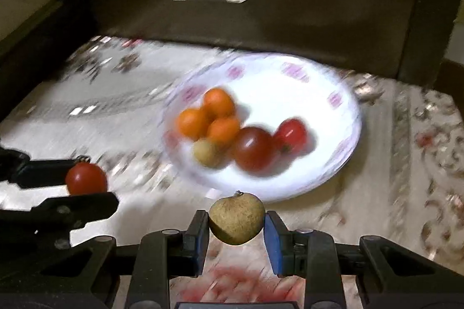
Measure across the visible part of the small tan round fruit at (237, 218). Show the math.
True span: about 2.2 cm
Edges: (228, 196), (247, 240)
Apparent span = sqrt((247 - 228)^2 + (240 - 196)^2) = 48 px
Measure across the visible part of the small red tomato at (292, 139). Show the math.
True span: about 3.0 cm
Edges: (283, 121), (299, 152)
Apparent span = sqrt((299 - 283)^2 + (152 - 121)^2) = 35 px
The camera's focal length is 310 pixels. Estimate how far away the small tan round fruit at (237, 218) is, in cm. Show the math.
Depth = focal length * true span / apparent span = 310 * 2.2 / 48 = 14.2 cm
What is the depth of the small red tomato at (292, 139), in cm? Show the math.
Depth = focal length * true span / apparent span = 310 * 3.0 / 35 = 26.6 cm
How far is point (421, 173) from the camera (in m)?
0.243
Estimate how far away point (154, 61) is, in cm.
38.9
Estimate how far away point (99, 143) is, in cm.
30.6
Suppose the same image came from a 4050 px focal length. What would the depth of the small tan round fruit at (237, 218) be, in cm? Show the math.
Depth = focal length * true span / apparent span = 4050 * 2.2 / 48 = 185.6 cm
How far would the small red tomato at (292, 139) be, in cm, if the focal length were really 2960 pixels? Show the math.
Depth = focal length * true span / apparent span = 2960 * 3.0 / 35 = 253.7 cm
